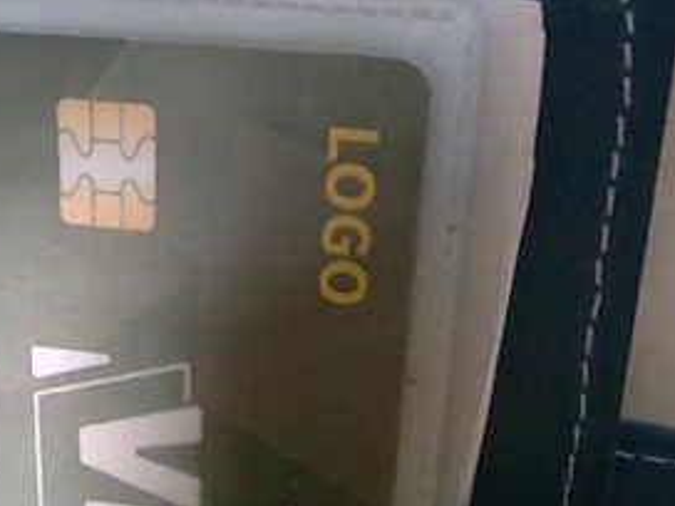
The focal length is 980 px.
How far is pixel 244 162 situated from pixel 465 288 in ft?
0.068

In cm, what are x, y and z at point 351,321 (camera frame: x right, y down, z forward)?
(0.1, 0.6, 8.2)

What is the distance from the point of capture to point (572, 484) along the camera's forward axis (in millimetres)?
86

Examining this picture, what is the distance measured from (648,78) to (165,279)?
0.142ft

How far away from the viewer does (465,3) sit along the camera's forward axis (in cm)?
7.5

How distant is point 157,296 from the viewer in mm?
85

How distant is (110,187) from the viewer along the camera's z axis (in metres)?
0.083

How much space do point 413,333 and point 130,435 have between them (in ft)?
0.093

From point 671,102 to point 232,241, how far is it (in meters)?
0.038

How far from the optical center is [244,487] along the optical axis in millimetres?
89

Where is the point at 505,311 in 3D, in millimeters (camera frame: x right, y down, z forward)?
(13, 5, 80)

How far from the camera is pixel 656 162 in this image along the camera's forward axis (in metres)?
0.080

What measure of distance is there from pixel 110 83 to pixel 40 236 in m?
0.016

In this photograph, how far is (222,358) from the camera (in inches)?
3.38

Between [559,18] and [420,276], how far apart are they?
2.3cm

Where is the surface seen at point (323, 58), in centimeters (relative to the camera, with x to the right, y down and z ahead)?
(-0.1, -1.5, 7.7)

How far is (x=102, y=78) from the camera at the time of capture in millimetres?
81

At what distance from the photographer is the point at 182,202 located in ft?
0.270
